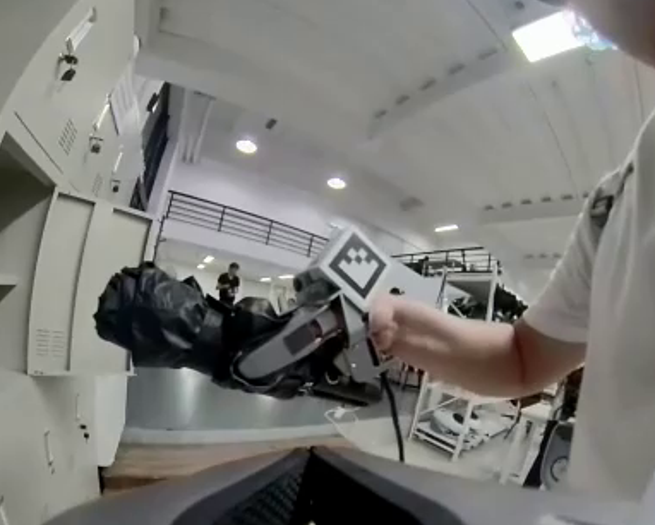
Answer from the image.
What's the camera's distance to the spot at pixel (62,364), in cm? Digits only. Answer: 37.7
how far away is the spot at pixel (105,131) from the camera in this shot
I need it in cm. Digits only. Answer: 57.8
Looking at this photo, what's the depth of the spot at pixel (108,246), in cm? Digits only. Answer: 50.6
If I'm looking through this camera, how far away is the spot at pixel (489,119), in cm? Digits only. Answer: 178.2
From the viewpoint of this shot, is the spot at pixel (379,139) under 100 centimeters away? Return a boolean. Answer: false
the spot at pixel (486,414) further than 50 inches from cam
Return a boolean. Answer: true
